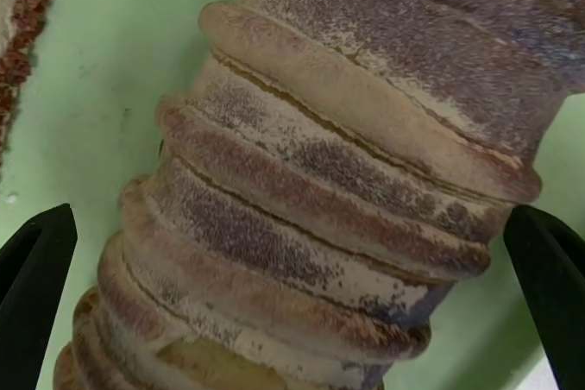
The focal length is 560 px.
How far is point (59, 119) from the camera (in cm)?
13.3
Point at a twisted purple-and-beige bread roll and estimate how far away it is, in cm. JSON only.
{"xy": [405, 40], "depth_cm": 8.3}
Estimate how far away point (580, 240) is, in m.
0.099
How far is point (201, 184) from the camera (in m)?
0.096
